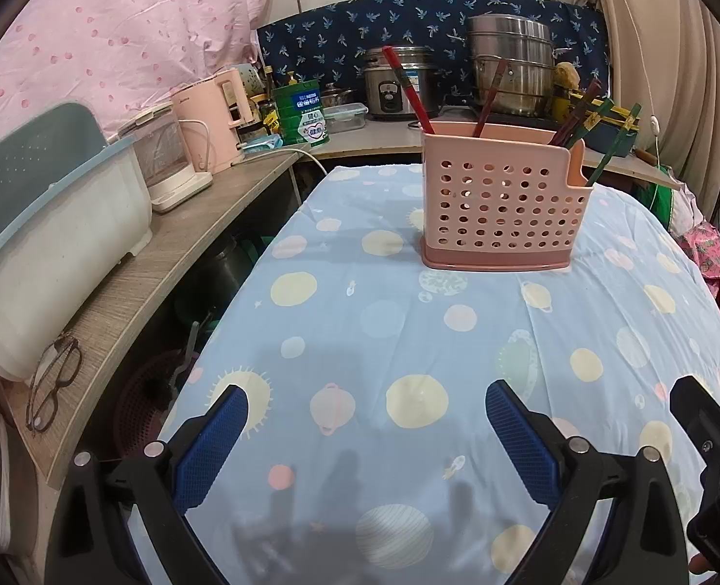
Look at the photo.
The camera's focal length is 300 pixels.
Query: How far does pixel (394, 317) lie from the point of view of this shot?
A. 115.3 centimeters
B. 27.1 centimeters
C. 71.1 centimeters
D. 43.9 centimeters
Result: B
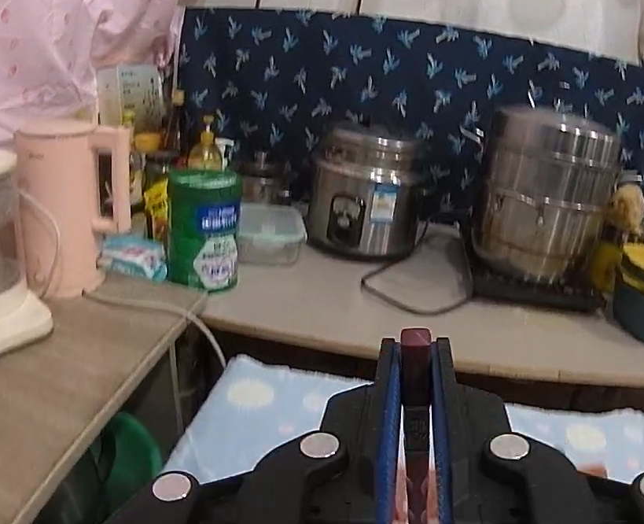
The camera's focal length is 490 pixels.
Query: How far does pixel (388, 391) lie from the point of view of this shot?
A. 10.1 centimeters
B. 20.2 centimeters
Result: A
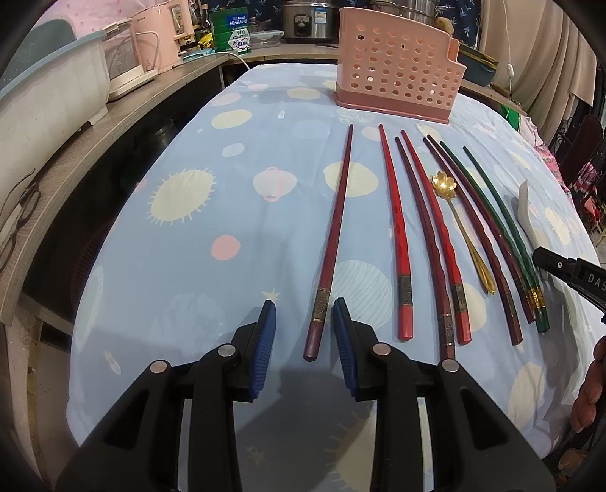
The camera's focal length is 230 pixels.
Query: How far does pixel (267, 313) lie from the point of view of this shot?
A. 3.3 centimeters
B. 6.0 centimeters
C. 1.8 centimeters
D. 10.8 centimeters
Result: D
